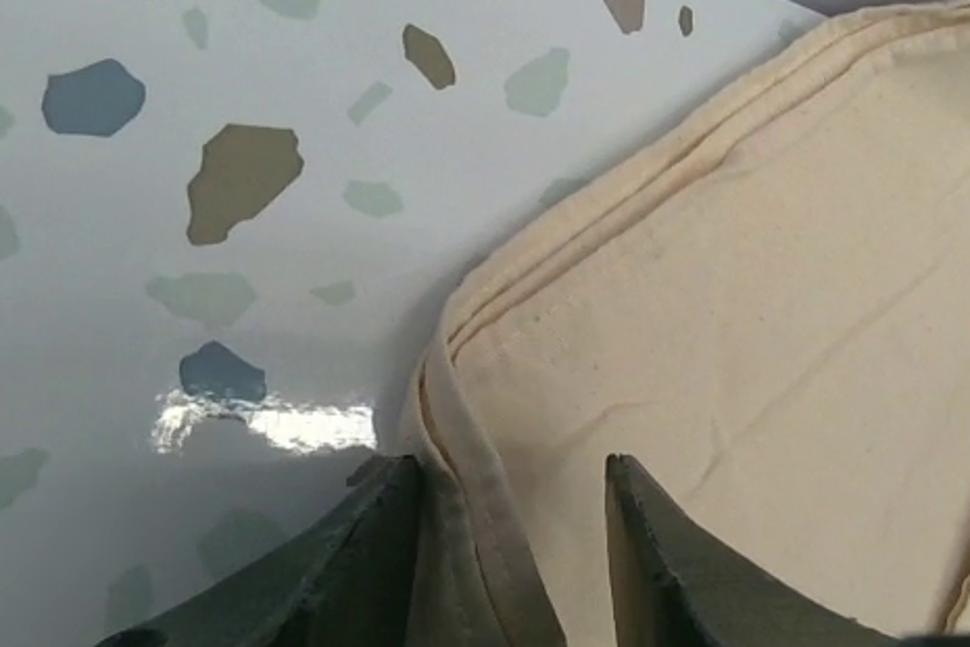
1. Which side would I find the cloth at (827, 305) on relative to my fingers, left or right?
right
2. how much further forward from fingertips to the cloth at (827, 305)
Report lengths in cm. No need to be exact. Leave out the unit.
7
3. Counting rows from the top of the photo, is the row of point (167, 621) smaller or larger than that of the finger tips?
larger
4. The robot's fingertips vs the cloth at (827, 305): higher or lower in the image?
lower
